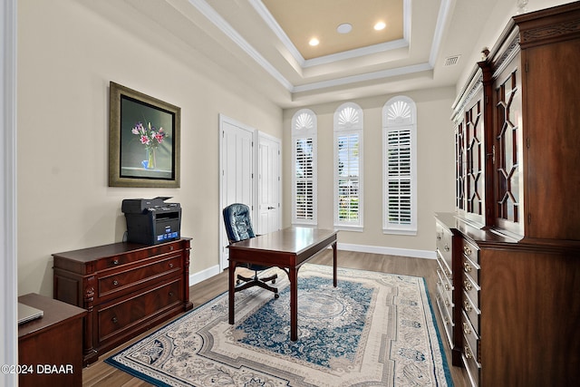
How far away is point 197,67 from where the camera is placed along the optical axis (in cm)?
382

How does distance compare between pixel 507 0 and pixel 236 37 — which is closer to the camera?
pixel 507 0

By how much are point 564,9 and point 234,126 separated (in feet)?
13.2

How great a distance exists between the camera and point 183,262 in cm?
295

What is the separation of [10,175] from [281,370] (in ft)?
6.24

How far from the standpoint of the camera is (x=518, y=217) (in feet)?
5.30

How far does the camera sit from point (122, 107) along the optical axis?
284 cm

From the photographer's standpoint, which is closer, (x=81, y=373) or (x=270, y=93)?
(x=81, y=373)

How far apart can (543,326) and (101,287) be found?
2.91m

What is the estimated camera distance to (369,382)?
72.9 inches

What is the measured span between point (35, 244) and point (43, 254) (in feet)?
0.35

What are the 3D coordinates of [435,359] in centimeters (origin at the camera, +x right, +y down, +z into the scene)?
(112, 127, 209)

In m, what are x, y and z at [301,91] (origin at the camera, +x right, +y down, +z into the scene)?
(0.24, -2.11, 5.67)

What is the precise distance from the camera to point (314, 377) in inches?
74.2

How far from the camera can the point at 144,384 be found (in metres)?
1.82

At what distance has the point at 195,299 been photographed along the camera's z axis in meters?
3.24

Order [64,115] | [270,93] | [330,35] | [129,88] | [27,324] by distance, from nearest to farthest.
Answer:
[27,324], [64,115], [129,88], [330,35], [270,93]

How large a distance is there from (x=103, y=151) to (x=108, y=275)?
48.7 inches

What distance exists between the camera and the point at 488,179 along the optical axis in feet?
6.67

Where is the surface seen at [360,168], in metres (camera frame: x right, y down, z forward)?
(1.45, -0.52, 5.62)

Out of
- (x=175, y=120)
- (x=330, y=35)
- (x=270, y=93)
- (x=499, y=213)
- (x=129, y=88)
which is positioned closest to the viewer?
(x=499, y=213)

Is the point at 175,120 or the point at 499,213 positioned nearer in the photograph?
the point at 499,213

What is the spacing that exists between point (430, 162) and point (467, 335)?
3854 mm
